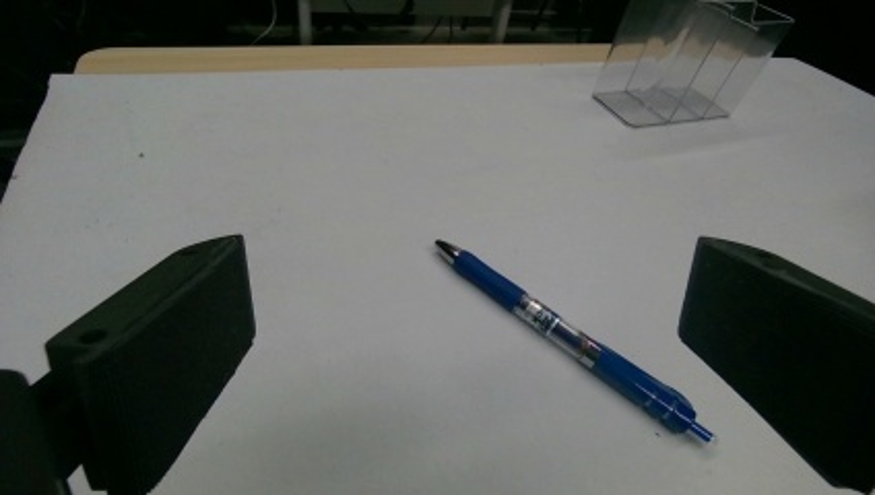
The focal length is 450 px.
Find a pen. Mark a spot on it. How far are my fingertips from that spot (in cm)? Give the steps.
Where the fingertips would meet: pixel (477, 255), depth ≈ 11.2 cm
Pen: pixel (644, 390), depth ≈ 19.1 cm
Forward = object depth - fingertip depth = 19.1 - 11.2 = 7.9 cm
Right of the fingertips ≈ 7.9 cm
Down from the fingertips ≈ 6.0 cm
Distance = √(forward² + right² + down²) = √(7.9² + 7.9² + 6.0²) = 12.7 cm
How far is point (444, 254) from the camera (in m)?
0.237
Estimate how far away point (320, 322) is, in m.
0.204
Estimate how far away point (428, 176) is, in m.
0.290
